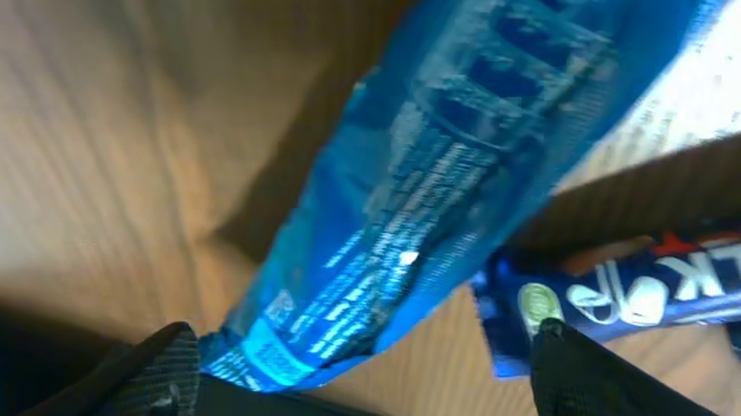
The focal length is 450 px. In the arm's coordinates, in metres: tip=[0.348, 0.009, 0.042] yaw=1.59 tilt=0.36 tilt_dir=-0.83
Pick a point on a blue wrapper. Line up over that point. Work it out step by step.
Blue wrapper: pixel (719, 273)
Spot straight below the gripper: (381, 294)
Offset right in the picture ≈ 0.068 m
Offset up in the picture ≈ 0.015 m
Picture right, in the arm's axes = (cos(yaw), sin(yaw)) = (cos(1.59), sin(1.59)) = (-0.019, 1.000)
Picture up, in the arm's axes = (-sin(yaw), cos(yaw)) = (-1.000, -0.019)
Move = offset right × picture right + offset up × picture up = 0.068 × (-0.019, 1.000) + 0.015 × (-1.000, -0.019) = (-0.016, 0.068) m
Target = tip + move = (0.348, 0.009) + (-0.016, 0.068) = (0.332, 0.077) m
Distance to move = √((-0.016)² + 0.068²) = 0.070 m
Lined up to begin with (within 0.02 m)? 0.070 ≥ 0.02, so no
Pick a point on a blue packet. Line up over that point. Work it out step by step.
Blue packet: pixel (537, 39)
Spot straight below the gripper: (381, 294)
Offset right in the picture ≈ 0.021 m
Offset up in the picture ≈ 0.064 m
Picture right, in the arm's axes = (cos(yaw), sin(yaw)) = (cos(1.59), sin(1.59)) = (-0.019, 1.000)
Picture up, in the arm's axes = (-sin(yaw), cos(yaw)) = (-1.000, -0.019)
Move = offset right × picture right + offset up × picture up = 0.021 × (-0.019, 1.000) + 0.064 × (-1.000, -0.019) = (-0.064, 0.020) m
Target = tip + move = (0.348, 0.009) + (-0.064, 0.020) = (0.284, 0.029) m
Distance to move = √((-0.064)² + 0.020²) = 0.067 m
Lined up to begin with (within 0.02 m)? 0.067 ≥ 0.02, so no
